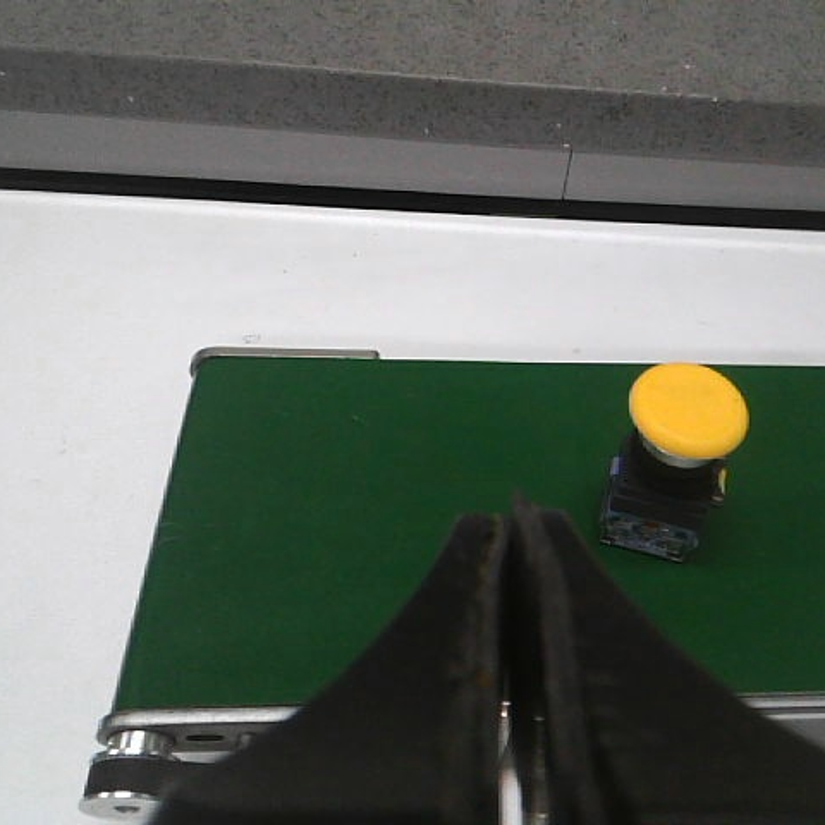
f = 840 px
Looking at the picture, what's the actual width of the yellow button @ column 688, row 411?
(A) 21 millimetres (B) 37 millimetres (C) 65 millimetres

B

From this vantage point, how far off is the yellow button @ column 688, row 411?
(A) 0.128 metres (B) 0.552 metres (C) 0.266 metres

C

